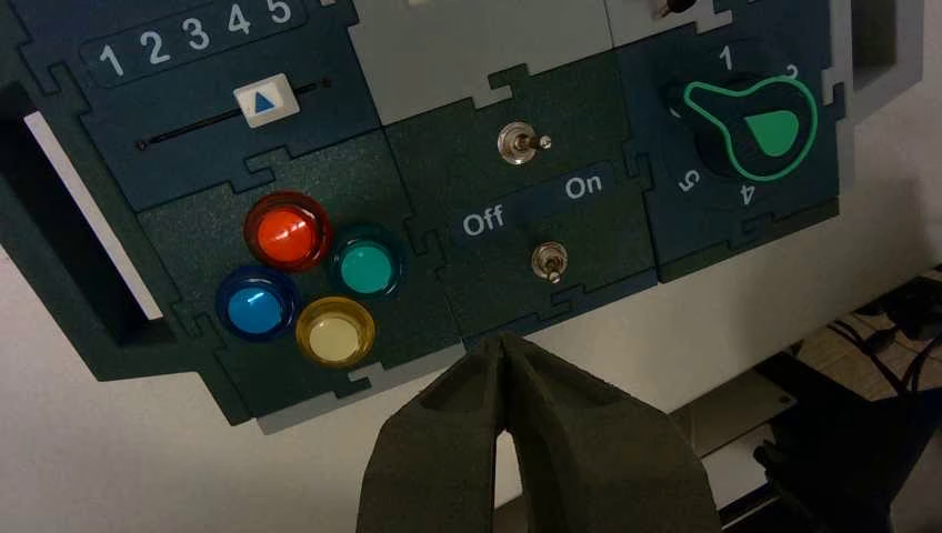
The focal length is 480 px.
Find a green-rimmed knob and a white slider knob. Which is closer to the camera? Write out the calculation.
Green-rimmed knob: pixel (755, 127), depth ≈ 19.4 cm
White slider knob: pixel (267, 100), depth ≈ 16.4 cm
Depths: 16.4 < 19.4
Answer: white slider knob
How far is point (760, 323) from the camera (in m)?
0.357
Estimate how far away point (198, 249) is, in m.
0.188
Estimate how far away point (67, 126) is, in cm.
16.7
